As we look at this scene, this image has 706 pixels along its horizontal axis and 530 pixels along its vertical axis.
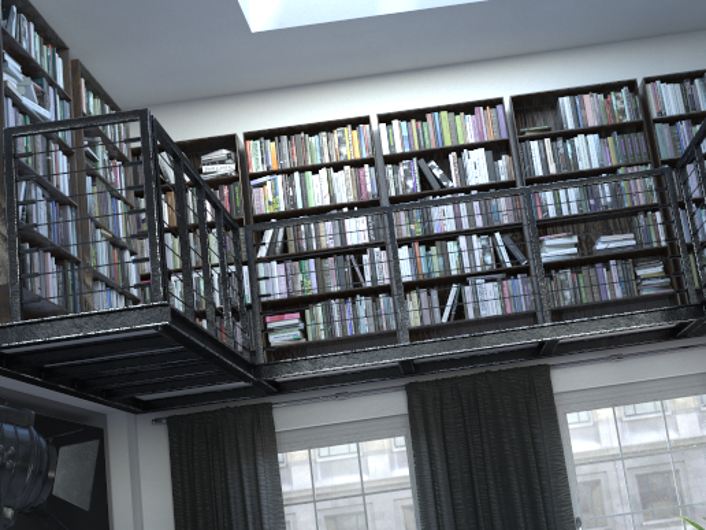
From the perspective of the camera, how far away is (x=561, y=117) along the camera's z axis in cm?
796

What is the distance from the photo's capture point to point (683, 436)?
790 centimetres

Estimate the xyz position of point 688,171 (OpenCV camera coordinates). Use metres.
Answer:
(2.20, -0.60, 7.81)

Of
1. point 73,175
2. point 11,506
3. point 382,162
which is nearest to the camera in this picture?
point 11,506

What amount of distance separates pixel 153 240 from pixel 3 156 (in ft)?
2.57

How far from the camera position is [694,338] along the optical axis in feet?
25.8

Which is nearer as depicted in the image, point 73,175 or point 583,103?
point 73,175

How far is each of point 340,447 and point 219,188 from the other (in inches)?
73.7

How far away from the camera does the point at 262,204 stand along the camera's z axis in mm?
8007

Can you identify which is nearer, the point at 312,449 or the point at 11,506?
the point at 11,506

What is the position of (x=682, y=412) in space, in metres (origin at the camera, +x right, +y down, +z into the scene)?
(2.15, 0.96, 7.92)

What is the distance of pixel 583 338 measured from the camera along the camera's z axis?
7818 millimetres

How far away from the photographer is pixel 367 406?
26.1 feet

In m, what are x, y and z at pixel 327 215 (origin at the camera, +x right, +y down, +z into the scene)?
(-0.15, -0.30, 7.26)

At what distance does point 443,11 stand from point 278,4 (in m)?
1.03

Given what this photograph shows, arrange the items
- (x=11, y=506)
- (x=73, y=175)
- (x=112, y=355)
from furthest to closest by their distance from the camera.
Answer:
(x=73, y=175)
(x=112, y=355)
(x=11, y=506)

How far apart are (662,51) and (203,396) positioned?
390cm

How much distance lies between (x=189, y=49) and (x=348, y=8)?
1.03 metres

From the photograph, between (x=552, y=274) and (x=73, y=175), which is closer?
(x=73, y=175)

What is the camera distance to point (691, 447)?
787 cm

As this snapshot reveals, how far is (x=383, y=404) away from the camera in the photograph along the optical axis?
26.1 feet

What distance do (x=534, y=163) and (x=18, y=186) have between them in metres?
3.67

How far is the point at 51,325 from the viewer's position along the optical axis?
4983mm
